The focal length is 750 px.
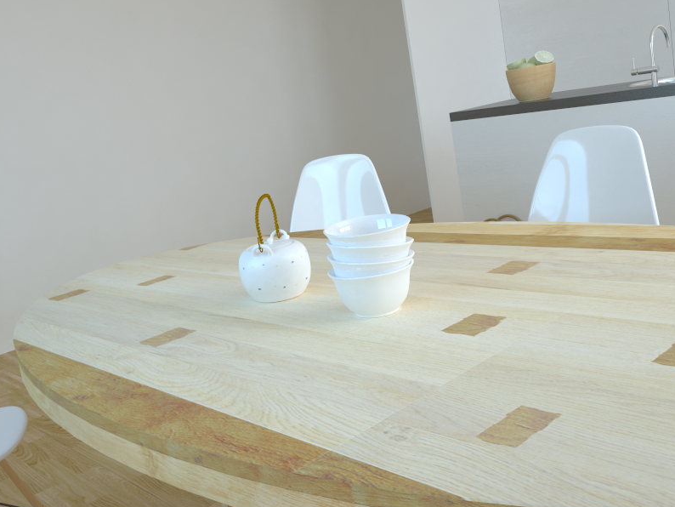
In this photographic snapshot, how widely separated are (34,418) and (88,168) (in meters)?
1.85

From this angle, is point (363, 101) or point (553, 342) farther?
point (363, 101)

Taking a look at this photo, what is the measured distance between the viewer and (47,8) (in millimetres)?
4308

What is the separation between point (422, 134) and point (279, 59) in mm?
1499

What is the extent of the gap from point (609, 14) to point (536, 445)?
435 centimetres

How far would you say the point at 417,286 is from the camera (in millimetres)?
1459

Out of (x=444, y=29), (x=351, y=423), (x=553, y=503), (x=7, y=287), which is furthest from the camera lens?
(x=444, y=29)

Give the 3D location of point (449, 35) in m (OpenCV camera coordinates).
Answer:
(0.70, -1.37, 4.72)

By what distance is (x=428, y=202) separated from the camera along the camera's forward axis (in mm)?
6733

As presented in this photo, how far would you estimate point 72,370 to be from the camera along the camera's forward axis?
1283 millimetres

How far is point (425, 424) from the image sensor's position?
0.88 m

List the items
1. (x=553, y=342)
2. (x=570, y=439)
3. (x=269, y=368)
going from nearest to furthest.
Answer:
(x=570, y=439), (x=553, y=342), (x=269, y=368)

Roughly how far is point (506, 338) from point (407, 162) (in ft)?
18.0

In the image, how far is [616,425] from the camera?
803mm

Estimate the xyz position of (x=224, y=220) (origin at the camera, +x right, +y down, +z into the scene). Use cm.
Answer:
(-80, -23, 524)

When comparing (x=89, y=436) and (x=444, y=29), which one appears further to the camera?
(x=444, y=29)

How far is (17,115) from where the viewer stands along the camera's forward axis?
422 cm

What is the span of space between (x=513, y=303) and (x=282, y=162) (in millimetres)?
4433

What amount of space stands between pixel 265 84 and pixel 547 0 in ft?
6.57

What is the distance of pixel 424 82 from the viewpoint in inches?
180

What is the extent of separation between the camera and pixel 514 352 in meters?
1.05

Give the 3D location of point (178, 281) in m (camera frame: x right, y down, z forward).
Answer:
(-0.40, 0.07, 1.86)

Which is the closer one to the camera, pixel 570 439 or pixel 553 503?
pixel 553 503
